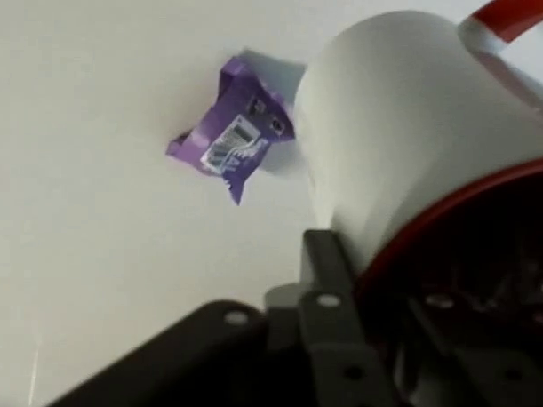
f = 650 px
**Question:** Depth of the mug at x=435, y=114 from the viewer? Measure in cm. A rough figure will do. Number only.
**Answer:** 16

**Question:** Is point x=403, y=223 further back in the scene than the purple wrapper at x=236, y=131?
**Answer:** No

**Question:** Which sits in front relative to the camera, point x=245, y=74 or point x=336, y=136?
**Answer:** point x=336, y=136

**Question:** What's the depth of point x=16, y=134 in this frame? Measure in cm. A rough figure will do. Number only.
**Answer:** 30

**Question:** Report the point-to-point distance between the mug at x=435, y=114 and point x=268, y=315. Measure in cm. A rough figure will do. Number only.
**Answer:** 6

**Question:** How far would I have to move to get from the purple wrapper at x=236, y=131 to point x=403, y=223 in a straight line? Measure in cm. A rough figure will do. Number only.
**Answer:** 16

